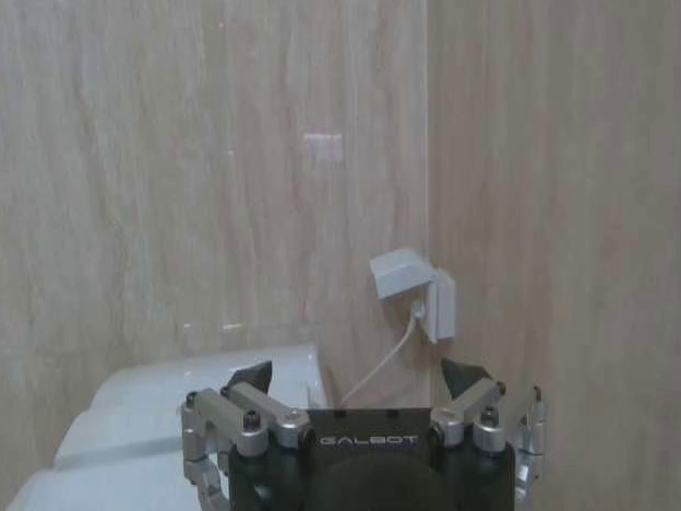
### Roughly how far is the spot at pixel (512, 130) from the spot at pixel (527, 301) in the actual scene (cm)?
~17.9 cm.

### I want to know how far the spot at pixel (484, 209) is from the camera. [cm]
~56.4 cm.

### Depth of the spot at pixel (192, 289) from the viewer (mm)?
~776 mm.

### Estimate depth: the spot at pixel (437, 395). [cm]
~81.7 cm.

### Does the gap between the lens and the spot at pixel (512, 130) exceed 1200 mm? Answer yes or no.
No.

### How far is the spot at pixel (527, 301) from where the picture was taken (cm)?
~46.6 cm.

